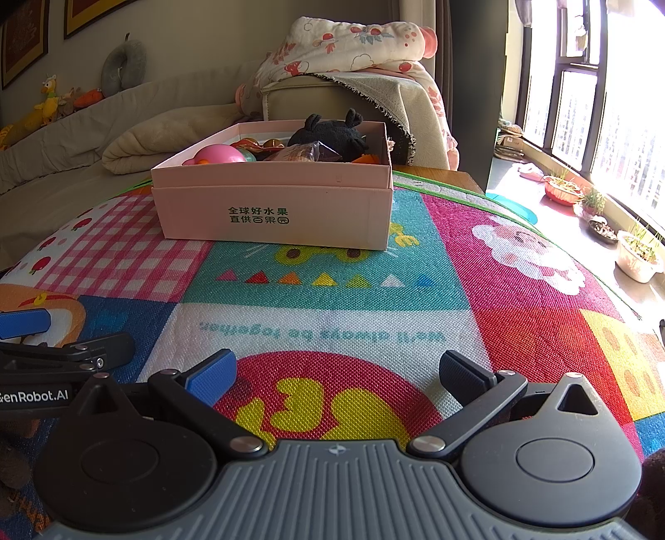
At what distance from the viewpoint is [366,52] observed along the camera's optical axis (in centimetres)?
41.1

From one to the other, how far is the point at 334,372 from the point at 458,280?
11.3cm

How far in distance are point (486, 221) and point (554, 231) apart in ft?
5.227

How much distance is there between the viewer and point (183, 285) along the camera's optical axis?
0.670 ft

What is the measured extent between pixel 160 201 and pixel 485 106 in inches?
39.56

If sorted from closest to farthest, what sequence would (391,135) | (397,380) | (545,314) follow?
(397,380) → (545,314) → (391,135)

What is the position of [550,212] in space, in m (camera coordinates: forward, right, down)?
(1.625, 1.372, -0.429)

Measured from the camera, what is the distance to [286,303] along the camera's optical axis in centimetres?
19.1

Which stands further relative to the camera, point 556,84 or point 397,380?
point 556,84

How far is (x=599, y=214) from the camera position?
4.967ft

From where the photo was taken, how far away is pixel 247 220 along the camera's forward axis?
0.232 metres

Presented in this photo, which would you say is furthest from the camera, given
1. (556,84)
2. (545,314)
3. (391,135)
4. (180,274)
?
(556,84)

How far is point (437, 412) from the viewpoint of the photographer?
13.0 centimetres

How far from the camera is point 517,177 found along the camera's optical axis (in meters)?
2.134

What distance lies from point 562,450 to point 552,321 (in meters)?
0.163

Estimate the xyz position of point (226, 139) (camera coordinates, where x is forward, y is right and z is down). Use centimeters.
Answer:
(32.2, -13.1, -16.4)

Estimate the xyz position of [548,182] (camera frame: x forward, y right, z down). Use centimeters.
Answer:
(181.6, 155.9, -71.7)

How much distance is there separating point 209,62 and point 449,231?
1.314 m

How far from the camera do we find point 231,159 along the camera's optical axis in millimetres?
234

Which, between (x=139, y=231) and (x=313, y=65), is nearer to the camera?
(x=139, y=231)

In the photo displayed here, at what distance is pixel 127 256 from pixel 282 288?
0.535ft

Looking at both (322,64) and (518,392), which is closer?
(518,392)

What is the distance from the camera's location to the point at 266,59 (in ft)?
1.594
